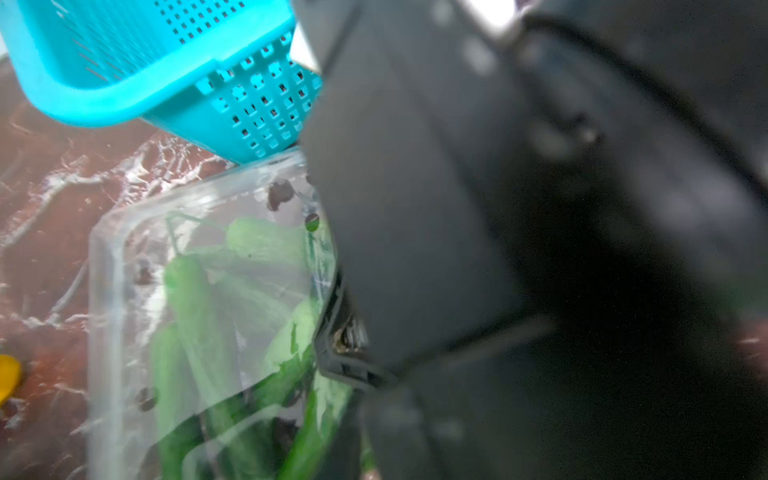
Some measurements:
**Question:** Shift the hand to face the teal basket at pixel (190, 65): how much over and up or down? Report lengths in m. Answer in a sentence.
**Answer:** To point right at the teal basket, I need to shift 0.069 metres to the left and 0.097 metres up.

**Question:** How far ahead of the fingertips, in the direction they point, is the teal basket? Report lengths in m. Answer in a sentence.
**Answer:** To be level with the teal basket, the gripper must still advance 0.049 metres.

